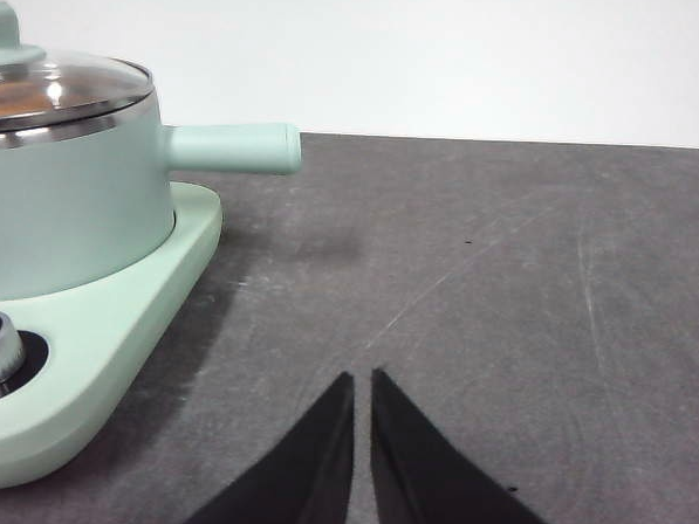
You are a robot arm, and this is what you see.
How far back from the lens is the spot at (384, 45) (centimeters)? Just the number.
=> 65.3
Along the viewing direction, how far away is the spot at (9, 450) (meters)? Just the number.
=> 0.206
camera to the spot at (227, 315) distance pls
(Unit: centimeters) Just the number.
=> 36.0
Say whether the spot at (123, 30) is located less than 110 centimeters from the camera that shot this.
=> Yes.
